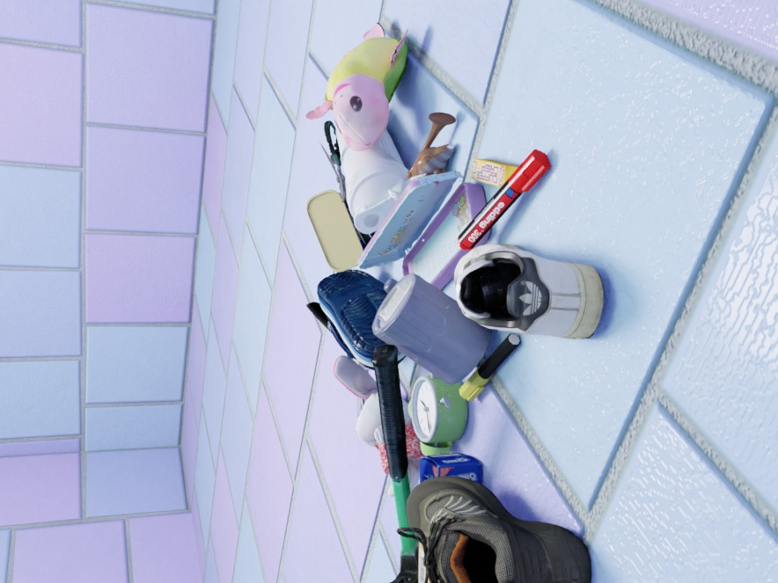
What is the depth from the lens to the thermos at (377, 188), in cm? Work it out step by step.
Opposite edges: (386, 130), (364, 234)
Real size parallel to the image plane ≈ 14.7 cm
Apparent size = √((386 - 364)² + (234 - 130)²) = 106 px
Focal length ≈ 810 px
Depth = focal length × real size / apparent size = 810 × 14.7 / 106 = 112.3 cm
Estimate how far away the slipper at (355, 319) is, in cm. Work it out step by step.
Opposite edges: (359, 270), (359, 364)
Real size parallel to the image plane ≈ 13.1 cm
Apparent size = 364 - 270 = 94 px
Depth = focal length × real size / apparent size = 810 × 13.1 / 94 = 112.9 cm
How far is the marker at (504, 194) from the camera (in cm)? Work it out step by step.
Opposite edges: (546, 154), (460, 247)
Real size parallel to the image plane ≈ 13.0 cm
Apparent size = √((546 - 460)² + (247 - 154)²) = 127 px
Depth = focal length × real size / apparent size = 810 × 13.0 / 127 = 82.9 cm
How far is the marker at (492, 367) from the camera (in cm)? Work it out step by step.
Opposite edges: (519, 336), (462, 398)
Real size parallel to the image plane ≈ 9.1 cm
Apparent size = √((519 - 462)² + (398 - 336)²) = 84 px
Depth = focal length × real size / apparent size = 810 × 9.1 / 84 = 87.8 cm
